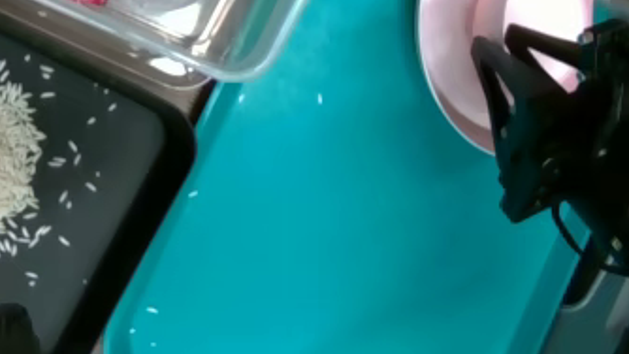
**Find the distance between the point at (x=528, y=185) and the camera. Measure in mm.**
306

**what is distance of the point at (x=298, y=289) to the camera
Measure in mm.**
396

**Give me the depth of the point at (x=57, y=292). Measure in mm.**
346

